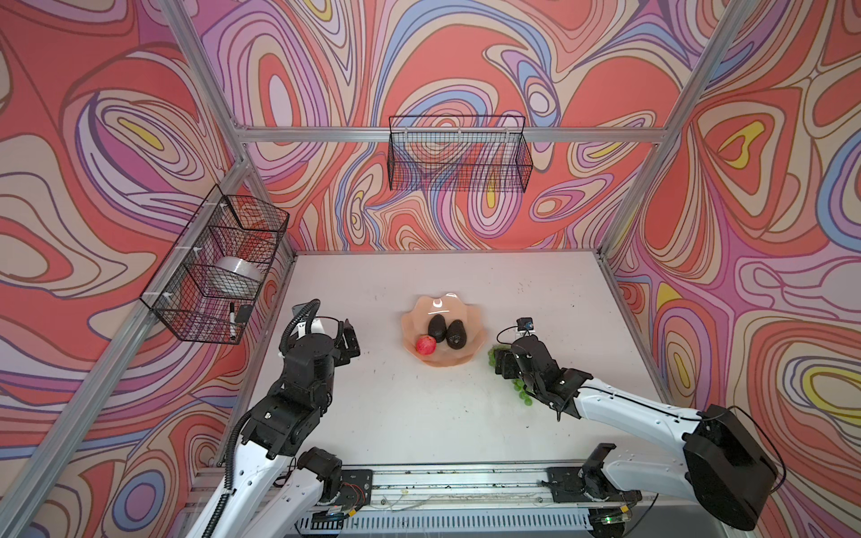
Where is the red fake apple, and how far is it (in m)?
(425, 344), 0.917 m
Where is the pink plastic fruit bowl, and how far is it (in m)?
(446, 330), 0.975 m
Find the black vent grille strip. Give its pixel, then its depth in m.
(549, 520), 0.712 m
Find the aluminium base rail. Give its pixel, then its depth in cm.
(507, 492), 75.0 cm
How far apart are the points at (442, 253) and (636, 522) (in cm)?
93.5
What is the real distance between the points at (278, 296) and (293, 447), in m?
0.784
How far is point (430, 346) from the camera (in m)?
0.919
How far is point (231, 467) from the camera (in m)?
0.441
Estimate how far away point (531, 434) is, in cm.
83.9
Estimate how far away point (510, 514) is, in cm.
71.9
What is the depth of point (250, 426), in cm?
46.7
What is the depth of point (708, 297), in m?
0.801
